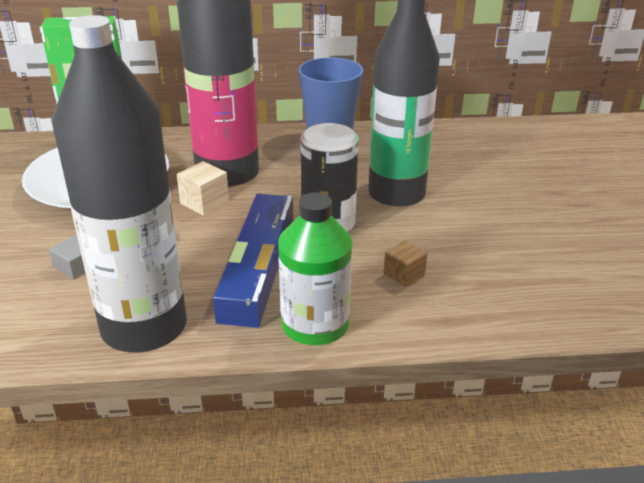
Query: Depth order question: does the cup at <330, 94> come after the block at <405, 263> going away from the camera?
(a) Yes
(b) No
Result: a
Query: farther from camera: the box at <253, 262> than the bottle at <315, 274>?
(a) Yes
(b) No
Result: a
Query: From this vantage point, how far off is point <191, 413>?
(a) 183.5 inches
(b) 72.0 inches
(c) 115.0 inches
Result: b
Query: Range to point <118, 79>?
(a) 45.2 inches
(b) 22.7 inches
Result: b
